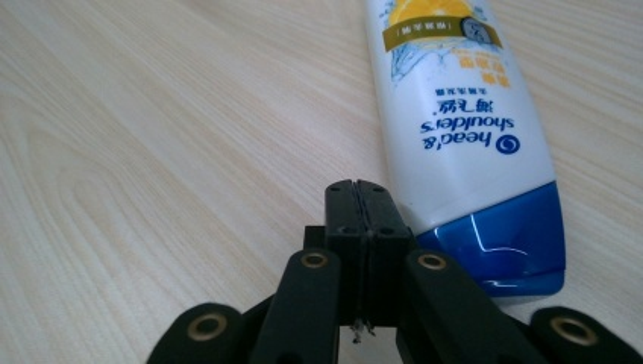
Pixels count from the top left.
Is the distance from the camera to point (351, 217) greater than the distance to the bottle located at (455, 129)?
No.
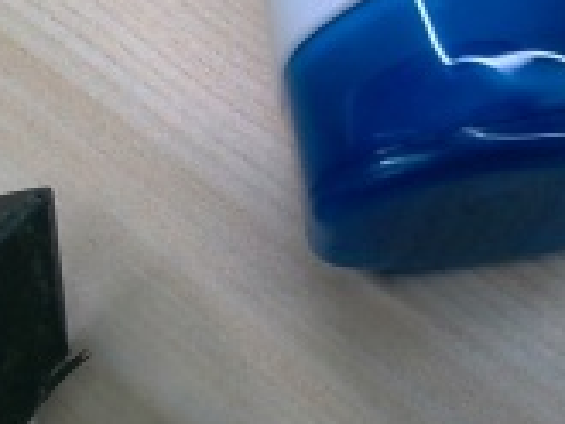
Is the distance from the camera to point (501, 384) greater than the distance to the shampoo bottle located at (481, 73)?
Yes.
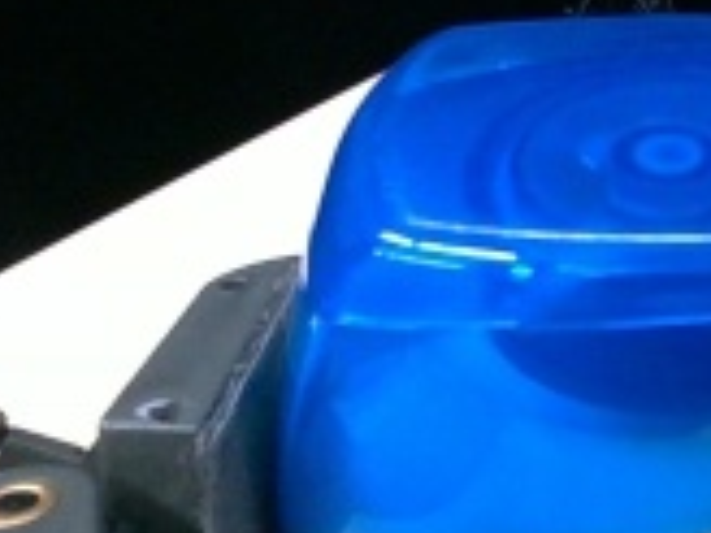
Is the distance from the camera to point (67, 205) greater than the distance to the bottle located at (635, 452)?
Yes.
